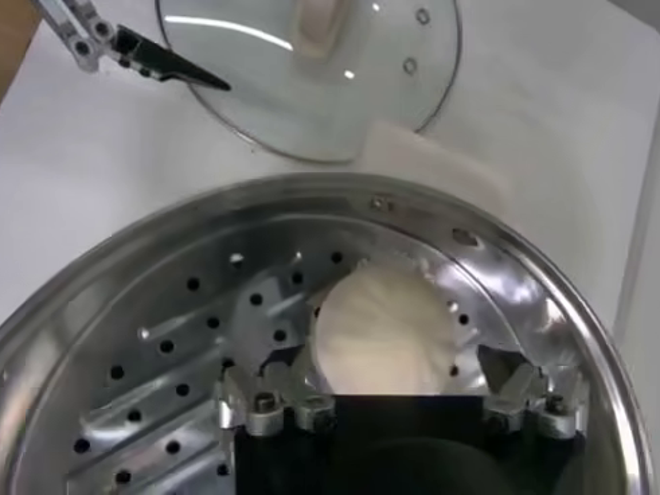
- The spot at pixel 66,160 is how far from the camera in m? Return JSON.
- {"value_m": 0.377}
- Between the spot at pixel 382,420 and the spot at pixel 616,416, which is at greater depth? Return JSON.
- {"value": "spot at pixel 616,416"}
- the spot at pixel 325,160 further than 1 m from cam
Return JSON.
- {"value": false}
- Estimate the true distance between the spot at pixel 66,160 and the spot at pixel 206,170. Report lengths in m. Return JSON.
- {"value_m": 0.106}
- I want to know how far the spot at pixel 616,416 is from the spot at pixel 222,93. Report lengths in m. Return JSON.
- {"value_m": 0.373}
- Please determine how far apart the spot at pixel 382,420 and the spot at pixel 325,160 are. Report lengths in m. Return JSON.
- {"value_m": 0.296}
- The spot at pixel 206,170: more than 0.93 m from the lens or not? Return JSON.
- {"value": false}
